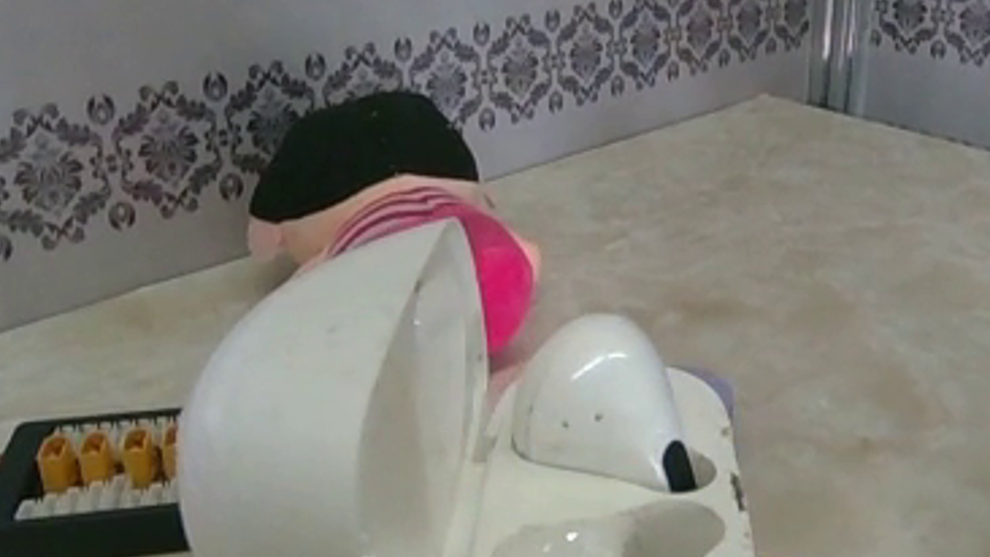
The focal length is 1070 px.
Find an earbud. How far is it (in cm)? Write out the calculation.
Location: (596, 404)
Endpoints: (522, 377), (678, 412)
Span in pixels = sqrt((678 - 522)^2 + (412 - 377)^2) = 160 px
True span: about 1.3 cm
Depth = focal length * true span / span in pixels = 1070 * 1.3 / 160 = 8.7 cm
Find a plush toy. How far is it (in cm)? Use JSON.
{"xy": [380, 166], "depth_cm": 52.0}
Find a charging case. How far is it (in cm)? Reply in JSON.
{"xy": [374, 525], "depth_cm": 6.1}
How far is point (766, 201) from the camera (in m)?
0.672
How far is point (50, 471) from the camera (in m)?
0.373
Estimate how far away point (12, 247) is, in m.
0.509
